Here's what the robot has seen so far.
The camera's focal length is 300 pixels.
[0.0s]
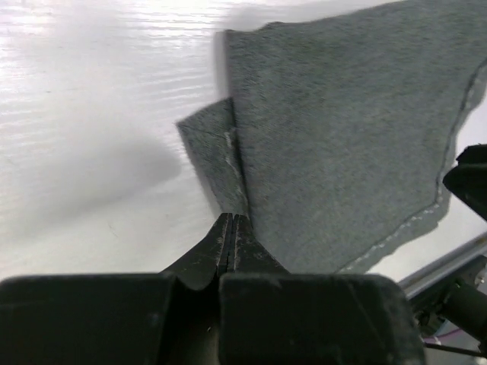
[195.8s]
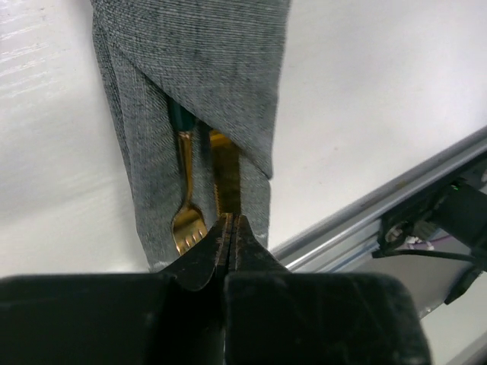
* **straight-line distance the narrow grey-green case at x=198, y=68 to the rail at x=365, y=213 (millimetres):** 260
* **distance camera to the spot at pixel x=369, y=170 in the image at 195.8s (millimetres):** 280
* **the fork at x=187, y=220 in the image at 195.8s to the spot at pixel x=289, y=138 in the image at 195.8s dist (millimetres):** 89
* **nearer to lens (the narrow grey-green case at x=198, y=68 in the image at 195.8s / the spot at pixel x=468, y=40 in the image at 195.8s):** narrow grey-green case at x=198, y=68 in the image at 195.8s
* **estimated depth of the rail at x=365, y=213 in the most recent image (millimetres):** 324
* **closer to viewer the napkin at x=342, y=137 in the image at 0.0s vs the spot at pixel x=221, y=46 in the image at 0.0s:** spot at pixel x=221, y=46 in the image at 0.0s
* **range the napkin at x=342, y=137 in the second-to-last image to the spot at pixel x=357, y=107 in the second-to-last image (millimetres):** 24
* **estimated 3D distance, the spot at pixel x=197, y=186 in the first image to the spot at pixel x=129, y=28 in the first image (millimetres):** 91
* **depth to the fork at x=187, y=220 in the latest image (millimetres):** 188
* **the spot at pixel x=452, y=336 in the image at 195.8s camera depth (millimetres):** 1307
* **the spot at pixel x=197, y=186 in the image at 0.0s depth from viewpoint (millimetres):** 185
